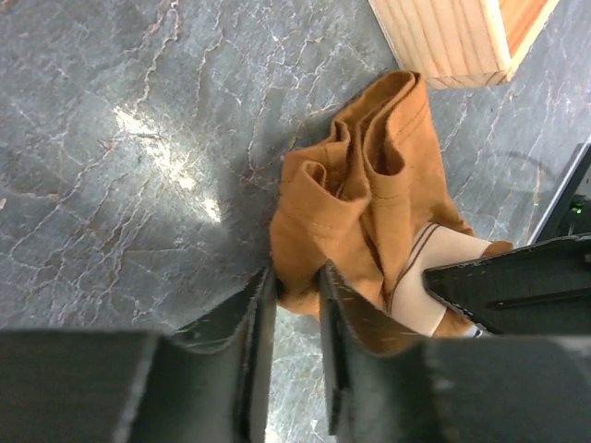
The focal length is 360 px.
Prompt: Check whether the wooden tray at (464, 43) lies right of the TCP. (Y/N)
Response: Y.

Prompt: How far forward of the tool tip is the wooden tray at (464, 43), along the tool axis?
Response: 6.8 centimeters from the fingertips.

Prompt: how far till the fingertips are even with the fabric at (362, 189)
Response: 2.2 centimeters along the approach axis.

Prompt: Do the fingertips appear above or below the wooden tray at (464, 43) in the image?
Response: In the image, the fingertips are below the wooden tray at (464, 43).

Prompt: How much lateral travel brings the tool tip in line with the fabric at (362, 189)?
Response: Best guess: 2.6 centimeters right.

